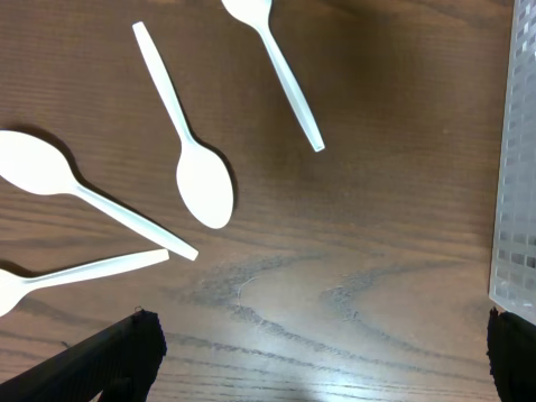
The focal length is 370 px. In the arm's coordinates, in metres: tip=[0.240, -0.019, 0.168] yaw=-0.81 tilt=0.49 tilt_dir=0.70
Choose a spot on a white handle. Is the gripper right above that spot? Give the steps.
White handle: at (128, 218)
Where the gripper would land: (312, 255)
Offset right in the picture ≈ -0.139 m
Offset up in the picture ≈ 0.026 m
Picture right, in the arm's axes = (cos(yaw), sin(yaw)) = (cos(-0.81), sin(-0.81)) = (0.689, -0.724)
Picture up, in the arm's axes = (-sin(yaw), cos(yaw)) = (0.724, 0.689)
Move = offset right * picture right + offset up * picture up = -0.139 * (0.689, -0.724) + 0.026 * (0.724, 0.689) = (-0.077, 0.119) m
Goal = tip + move = (0.240, -0.019) + (-0.077, 0.119) = (0.163, 0.100) m
Length of the move = sqrt((-0.077)^2 + 0.119^2) = 0.142 m
Lined up (within 0.02 m)? 0.142 >= 0.02, so no
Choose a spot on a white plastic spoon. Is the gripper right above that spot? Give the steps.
White plastic spoon: at (202, 173)
Where the gripper would land: (312, 255)
Offset right in the picture ≈ -0.084 m
Offset up in the picture ≈ 0.061 m
Picture right, in the arm's axes = (cos(yaw), sin(yaw)) = (cos(-0.81), sin(-0.81)) = (0.689, -0.724)
Picture up, in the arm's axes = (-sin(yaw), cos(yaw)) = (0.724, 0.689)
Move = offset right * picture right + offset up * picture up = -0.084 * (0.689, -0.724) + 0.061 * (0.724, 0.689) = (-0.014, 0.103) m
Goal = tip + move = (0.240, -0.019) + (-0.014, 0.103) = (0.226, 0.084) m
Length of the move = sqrt((-0.014)^2 + 0.103^2) = 0.104 m
Lined up (within 0.02 m)? 0.104 >= 0.02, so no
